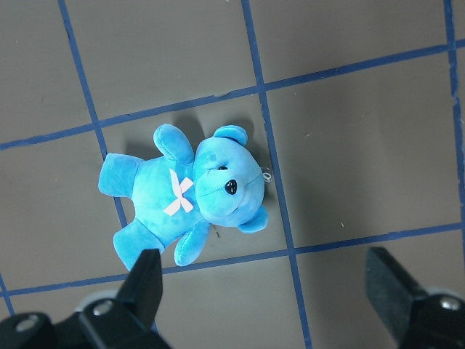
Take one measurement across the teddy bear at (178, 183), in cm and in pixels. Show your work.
Actual size ≈ 15.4 cm
Endpoints: (154, 132), (206, 241)
Size in pixels = sqrt((206 - 154)^2 + (241 - 132)^2) = 121 px
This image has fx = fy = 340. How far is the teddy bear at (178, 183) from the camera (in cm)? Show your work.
Distance = focal length * actual size / size in pixels = 340 * 15.4 / 121 = 43.3 cm
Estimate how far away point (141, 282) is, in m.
0.12
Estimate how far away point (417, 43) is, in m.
0.42
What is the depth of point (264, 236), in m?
0.48
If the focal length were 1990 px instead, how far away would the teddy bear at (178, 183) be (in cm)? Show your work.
Distance = focal length * actual size / size in pixels = 1990 * 15.4 / 121 = 253.3 cm
